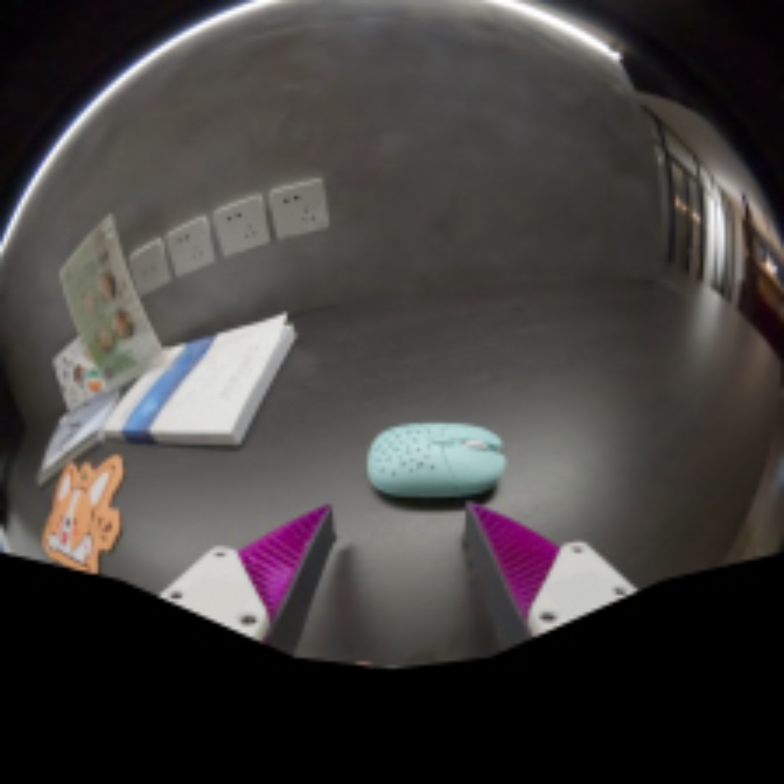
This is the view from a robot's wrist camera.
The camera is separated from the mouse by 0.212 metres.
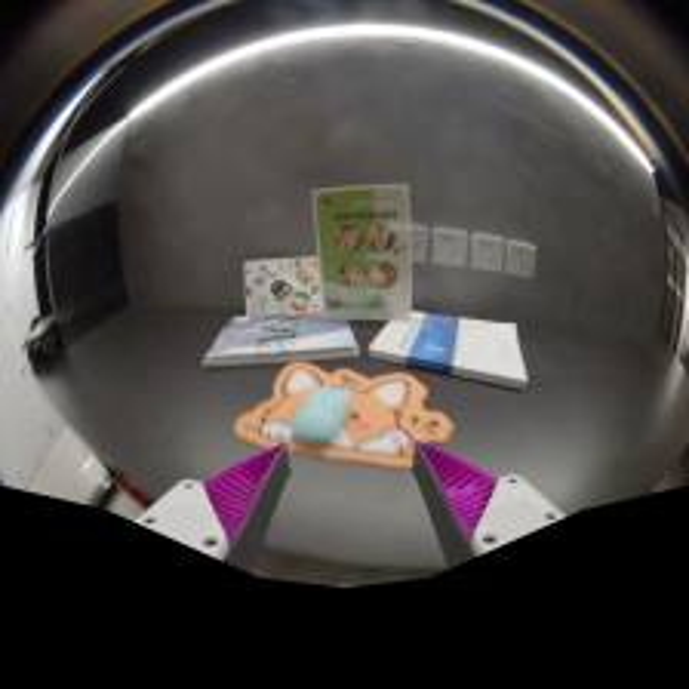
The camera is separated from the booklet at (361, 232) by 0.551 metres.
